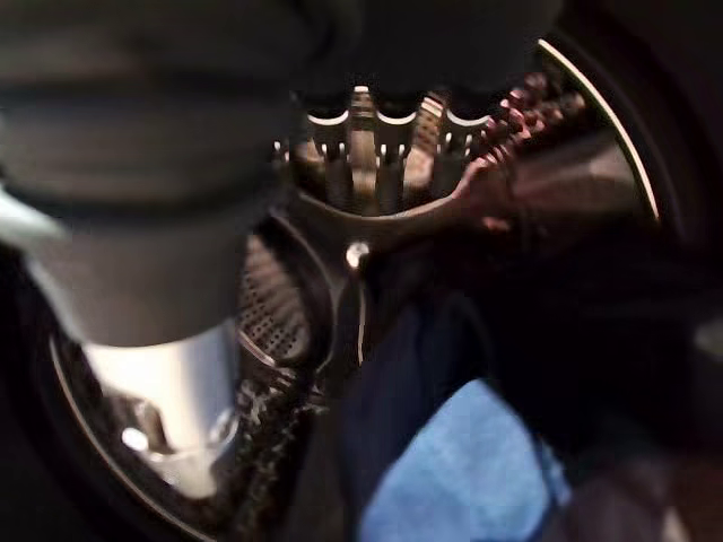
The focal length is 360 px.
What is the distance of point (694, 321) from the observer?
0.390 ft

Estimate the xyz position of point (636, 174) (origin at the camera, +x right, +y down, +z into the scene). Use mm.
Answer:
(192, -75, 234)

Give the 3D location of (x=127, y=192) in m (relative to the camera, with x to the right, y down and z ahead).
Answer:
(-0.039, -0.017, 0.065)

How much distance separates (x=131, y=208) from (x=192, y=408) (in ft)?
0.204

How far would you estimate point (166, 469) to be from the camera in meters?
0.107

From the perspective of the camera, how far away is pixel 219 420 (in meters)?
0.110

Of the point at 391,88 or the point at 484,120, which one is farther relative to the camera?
the point at 484,120

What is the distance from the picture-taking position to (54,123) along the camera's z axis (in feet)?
0.197

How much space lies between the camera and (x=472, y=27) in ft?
0.211

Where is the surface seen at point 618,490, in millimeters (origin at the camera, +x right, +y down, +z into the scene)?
(66, 49, 86)

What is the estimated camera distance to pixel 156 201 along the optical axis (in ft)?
0.203

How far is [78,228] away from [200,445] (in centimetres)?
7.3

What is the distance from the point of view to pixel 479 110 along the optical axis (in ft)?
0.322

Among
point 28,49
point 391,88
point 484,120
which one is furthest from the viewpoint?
point 484,120

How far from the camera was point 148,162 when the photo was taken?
0.062 meters

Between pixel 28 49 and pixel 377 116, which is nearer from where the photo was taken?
pixel 28 49

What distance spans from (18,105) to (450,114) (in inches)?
4.00

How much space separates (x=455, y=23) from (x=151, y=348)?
9.9 cm

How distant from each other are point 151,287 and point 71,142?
0.029m

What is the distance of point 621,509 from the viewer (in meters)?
0.082

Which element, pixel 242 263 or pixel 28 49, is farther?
pixel 242 263

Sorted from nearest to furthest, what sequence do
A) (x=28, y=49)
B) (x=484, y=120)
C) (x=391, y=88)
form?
(x=28, y=49) < (x=391, y=88) < (x=484, y=120)

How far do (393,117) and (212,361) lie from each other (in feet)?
0.305
